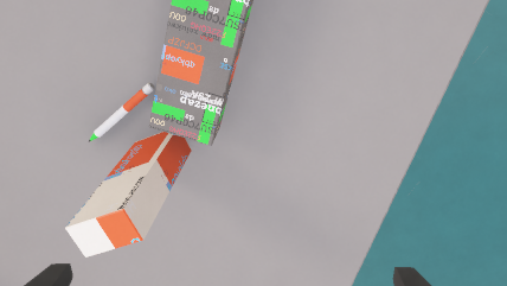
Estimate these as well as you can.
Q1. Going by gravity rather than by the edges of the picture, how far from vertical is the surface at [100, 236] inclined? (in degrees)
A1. 90°

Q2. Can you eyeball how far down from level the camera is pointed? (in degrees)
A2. 63°

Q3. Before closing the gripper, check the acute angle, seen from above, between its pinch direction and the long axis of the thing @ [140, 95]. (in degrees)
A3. 40°

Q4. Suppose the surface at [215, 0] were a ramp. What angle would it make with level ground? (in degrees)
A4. 0°

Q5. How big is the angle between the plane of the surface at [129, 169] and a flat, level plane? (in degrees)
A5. 90°

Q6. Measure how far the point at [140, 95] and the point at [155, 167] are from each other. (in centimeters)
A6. 8 cm

